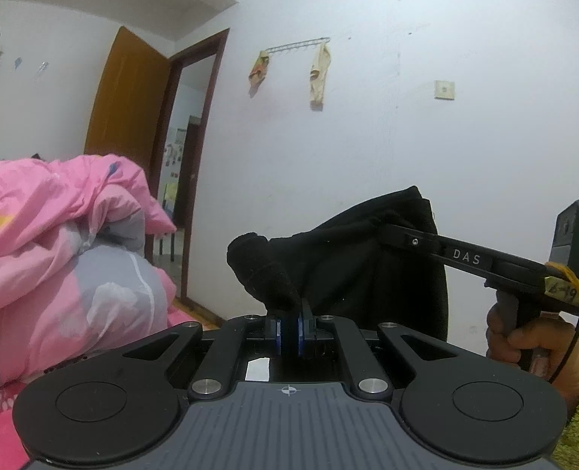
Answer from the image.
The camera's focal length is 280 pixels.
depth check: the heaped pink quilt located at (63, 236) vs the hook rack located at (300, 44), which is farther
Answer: hook rack
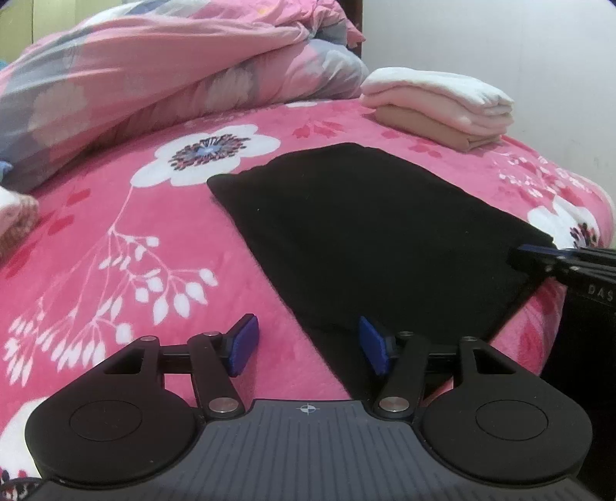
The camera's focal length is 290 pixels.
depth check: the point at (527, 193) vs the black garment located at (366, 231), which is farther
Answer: point at (527, 193)
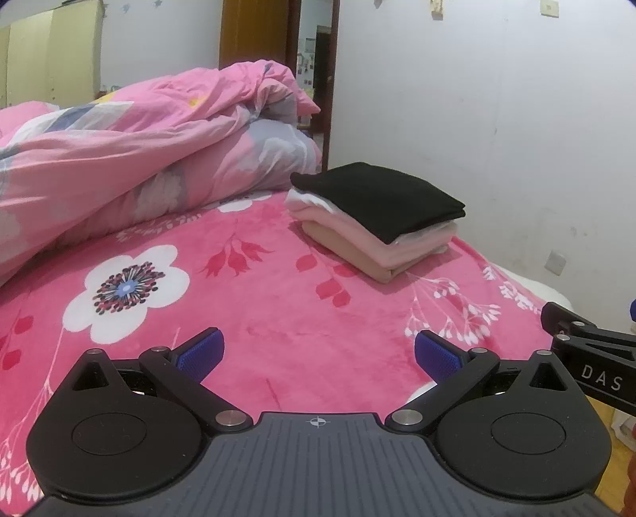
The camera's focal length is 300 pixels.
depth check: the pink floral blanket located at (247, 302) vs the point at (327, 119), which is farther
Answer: point at (327, 119)
